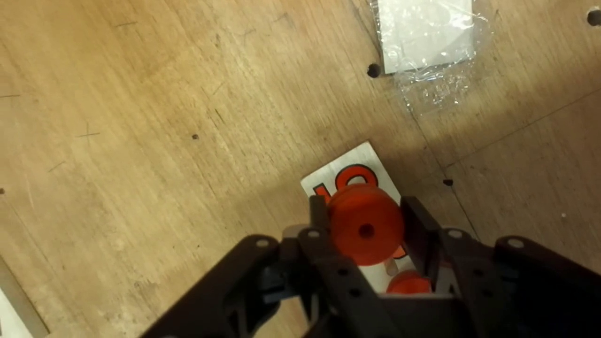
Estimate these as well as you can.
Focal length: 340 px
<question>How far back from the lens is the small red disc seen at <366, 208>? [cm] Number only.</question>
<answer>16.2</answer>
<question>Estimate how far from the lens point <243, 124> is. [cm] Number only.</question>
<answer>24.3</answer>
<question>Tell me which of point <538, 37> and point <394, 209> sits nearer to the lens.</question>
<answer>point <394, 209></answer>
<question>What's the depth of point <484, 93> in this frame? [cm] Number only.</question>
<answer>22.1</answer>
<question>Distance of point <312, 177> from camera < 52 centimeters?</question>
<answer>yes</answer>
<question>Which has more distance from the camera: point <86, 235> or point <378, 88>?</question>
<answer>point <86, 235></answer>
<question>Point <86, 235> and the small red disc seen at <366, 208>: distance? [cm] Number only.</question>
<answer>23.0</answer>
